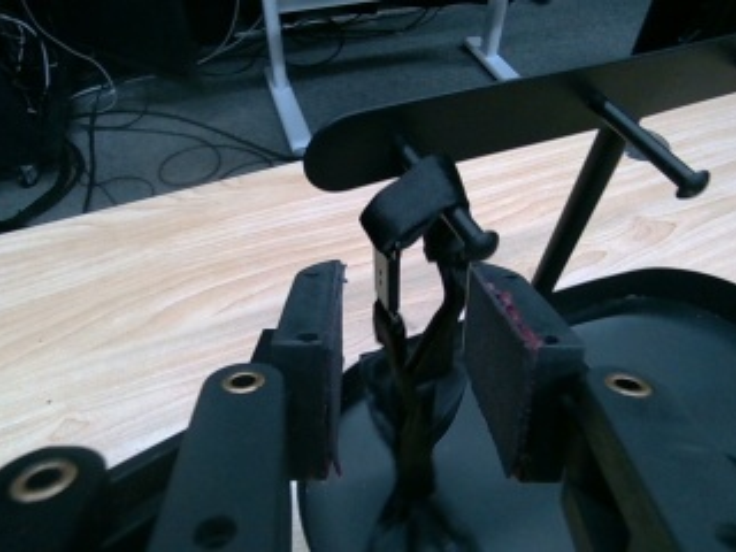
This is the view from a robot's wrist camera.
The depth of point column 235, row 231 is 367 mm.
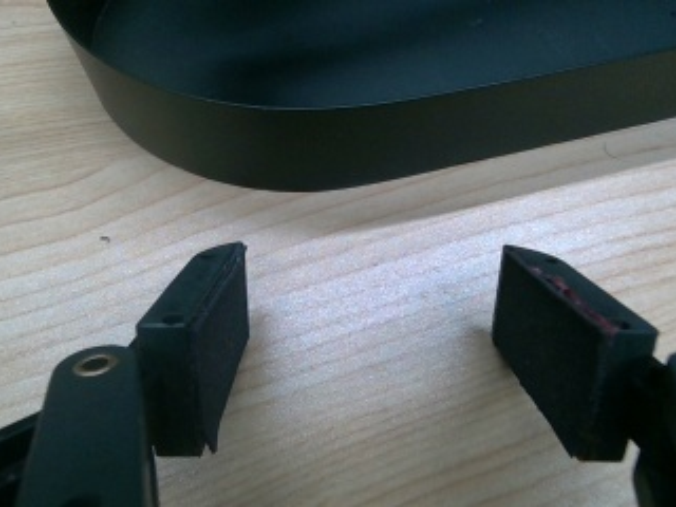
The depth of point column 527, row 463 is 93 mm.
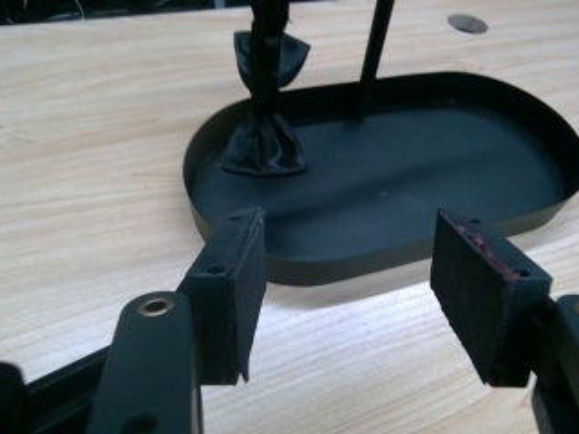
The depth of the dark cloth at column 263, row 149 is 218 mm.
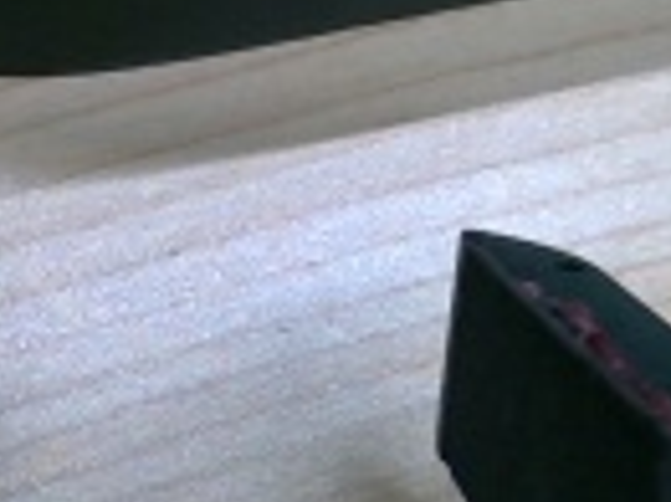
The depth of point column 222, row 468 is 111 mm.
